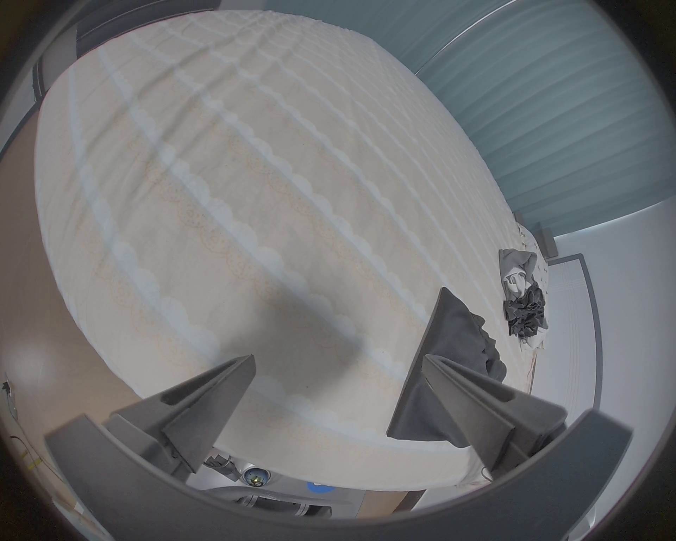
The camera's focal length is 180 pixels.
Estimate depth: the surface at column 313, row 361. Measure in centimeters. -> About 14 centimeters
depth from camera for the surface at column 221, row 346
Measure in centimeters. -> About 11 centimeters
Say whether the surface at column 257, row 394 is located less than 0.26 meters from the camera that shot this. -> Yes
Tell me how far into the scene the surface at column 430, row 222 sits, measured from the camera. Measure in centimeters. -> About 27 centimeters
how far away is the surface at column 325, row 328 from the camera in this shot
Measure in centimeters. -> About 15 centimeters
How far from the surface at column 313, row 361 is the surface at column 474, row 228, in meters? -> About 0.47 meters
